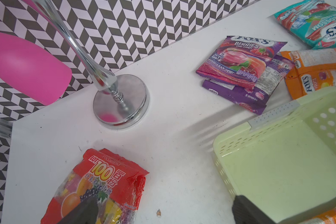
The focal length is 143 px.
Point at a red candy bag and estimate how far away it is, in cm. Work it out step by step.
Position in the image: (100, 185)
Edge pixels: (58, 187), (133, 223)
Apparent span = √((133 - 58)² + (223 - 187)²) = 83 px
Real span ≈ 16.5 cm
Distance = focal length · real span / apparent span = 143 · 16.5 / 83 = 28.4 cm
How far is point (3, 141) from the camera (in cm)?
40.6
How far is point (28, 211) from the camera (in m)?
0.326
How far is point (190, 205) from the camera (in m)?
0.269
